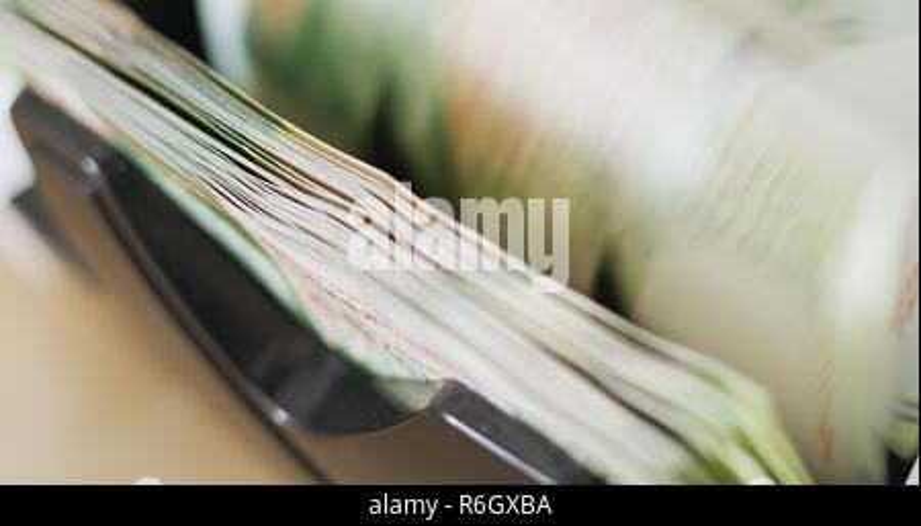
Input: what's the real distance point (273, 391) to the black plastic machine part at pixel (262, 328)
Report lengths in cm. Round it.
Output: around 1 centimeter
Input: what depth is the black plastic machine part at pixel (262, 328) at
Report lengths in cm. Round it.
Output: around 24 centimeters
Input: closest to cam between point (391, 15) and point (273, 391)?
Output: point (391, 15)
Input: How far off is point (391, 15) from point (846, 226)? Report lengths in cm. Round it.
Output: around 6 centimeters
Input: Where along the depth axis is point (846, 226), counting from the camera? Report lengths in cm. Round it.
Output: around 17 centimeters
Input: Could you estimate how far point (862, 23) is from the camera? Report lengths in cm. Round it.
Output: around 16 centimeters
